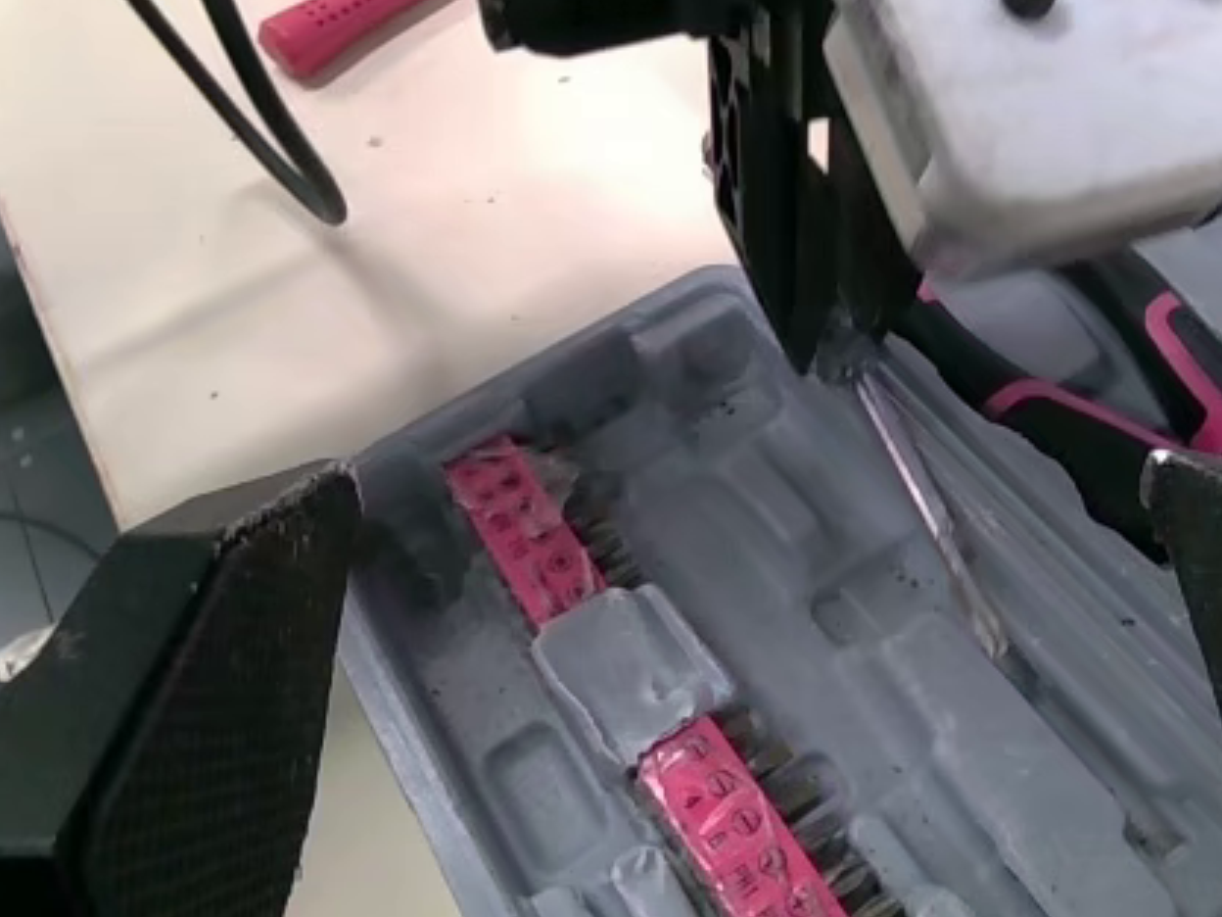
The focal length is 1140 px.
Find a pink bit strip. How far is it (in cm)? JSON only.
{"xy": [779, 906], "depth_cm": 18.1}
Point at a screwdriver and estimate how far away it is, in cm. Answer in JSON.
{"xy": [309, 33], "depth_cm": 35.8}
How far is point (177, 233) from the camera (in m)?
0.33
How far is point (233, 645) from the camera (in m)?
0.07
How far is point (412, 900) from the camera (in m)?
0.20
